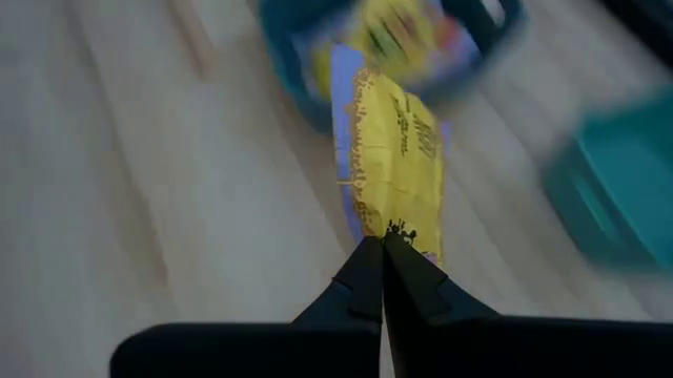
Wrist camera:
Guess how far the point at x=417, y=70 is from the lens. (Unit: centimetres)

Roughly 21.8 cm

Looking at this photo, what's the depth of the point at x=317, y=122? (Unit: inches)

Roughly 9.5 in

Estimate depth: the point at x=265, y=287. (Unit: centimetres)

Roughly 22.0 cm

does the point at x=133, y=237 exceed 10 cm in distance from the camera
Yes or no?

Yes

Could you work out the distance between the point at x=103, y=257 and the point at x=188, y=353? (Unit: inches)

Roughly 9.7 in

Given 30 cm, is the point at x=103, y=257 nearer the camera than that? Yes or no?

Yes

